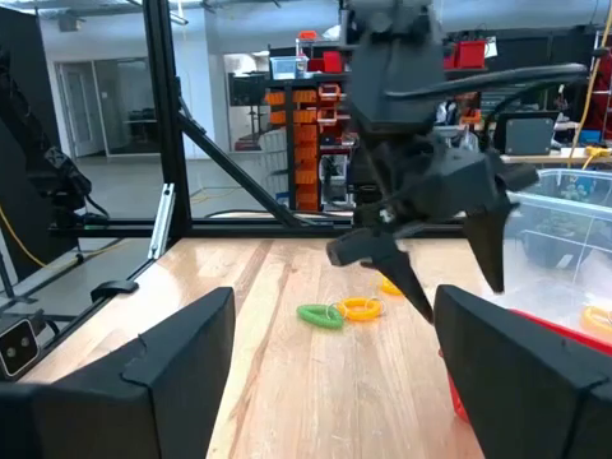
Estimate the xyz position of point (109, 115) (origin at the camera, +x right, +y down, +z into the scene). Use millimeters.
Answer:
(-2206, -1275, 4524)

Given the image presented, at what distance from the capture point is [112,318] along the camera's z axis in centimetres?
50.1

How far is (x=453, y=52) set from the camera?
2.046m

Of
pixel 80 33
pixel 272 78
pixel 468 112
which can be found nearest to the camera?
pixel 468 112

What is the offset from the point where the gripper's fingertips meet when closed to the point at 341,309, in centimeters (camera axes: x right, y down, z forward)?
(3.6, 7.9, 39.9)

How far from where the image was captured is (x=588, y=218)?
37.3cm

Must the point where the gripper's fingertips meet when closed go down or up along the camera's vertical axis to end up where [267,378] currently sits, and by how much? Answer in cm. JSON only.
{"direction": "down", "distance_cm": 12.2}

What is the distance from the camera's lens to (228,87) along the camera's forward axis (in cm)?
442.7

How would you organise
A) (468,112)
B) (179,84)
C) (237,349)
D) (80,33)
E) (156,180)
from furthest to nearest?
(80,33)
(156,180)
(468,112)
(179,84)
(237,349)

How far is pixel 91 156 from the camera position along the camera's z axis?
15.474 ft

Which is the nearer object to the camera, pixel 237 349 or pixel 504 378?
pixel 504 378

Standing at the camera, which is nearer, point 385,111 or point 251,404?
point 385,111

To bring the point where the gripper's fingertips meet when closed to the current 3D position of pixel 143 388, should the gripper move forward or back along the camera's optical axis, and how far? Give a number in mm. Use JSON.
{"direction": "back", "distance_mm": 52}

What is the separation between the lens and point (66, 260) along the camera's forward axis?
9.445 ft

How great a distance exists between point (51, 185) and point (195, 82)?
426.2cm

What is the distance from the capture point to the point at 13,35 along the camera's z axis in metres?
2.501

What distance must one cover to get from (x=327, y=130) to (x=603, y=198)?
87.18 inches

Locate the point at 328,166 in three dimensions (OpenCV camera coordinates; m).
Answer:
(0.128, -0.368, 2.426)

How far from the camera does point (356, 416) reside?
1.118 ft

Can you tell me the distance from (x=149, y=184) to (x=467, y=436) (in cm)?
384.9

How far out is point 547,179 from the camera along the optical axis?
1.752ft

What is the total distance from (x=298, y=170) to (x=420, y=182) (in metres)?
2.488

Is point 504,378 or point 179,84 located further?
point 179,84

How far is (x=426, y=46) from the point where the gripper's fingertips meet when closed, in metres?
0.223

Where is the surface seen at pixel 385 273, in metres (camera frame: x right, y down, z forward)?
(0.064, 0.036, 0.336)

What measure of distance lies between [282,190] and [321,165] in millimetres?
513

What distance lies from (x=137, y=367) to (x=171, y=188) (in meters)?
0.729
